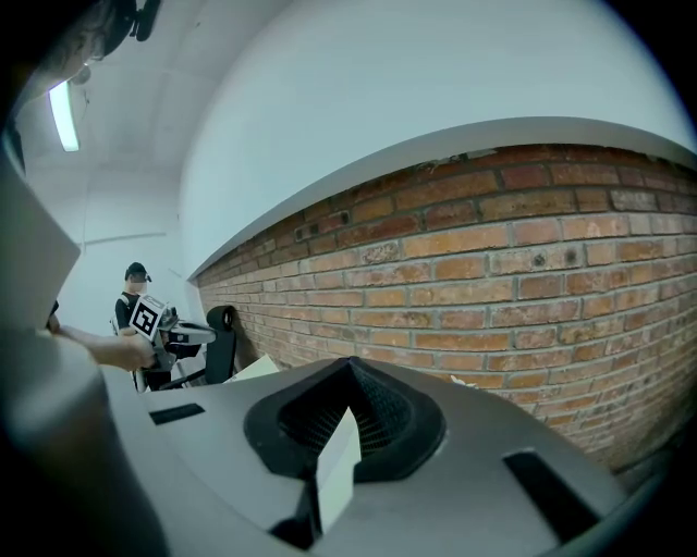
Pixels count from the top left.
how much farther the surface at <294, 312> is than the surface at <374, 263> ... 212 mm
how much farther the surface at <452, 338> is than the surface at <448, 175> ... 52 mm
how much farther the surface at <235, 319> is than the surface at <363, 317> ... 579 mm
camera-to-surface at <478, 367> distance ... 320 mm
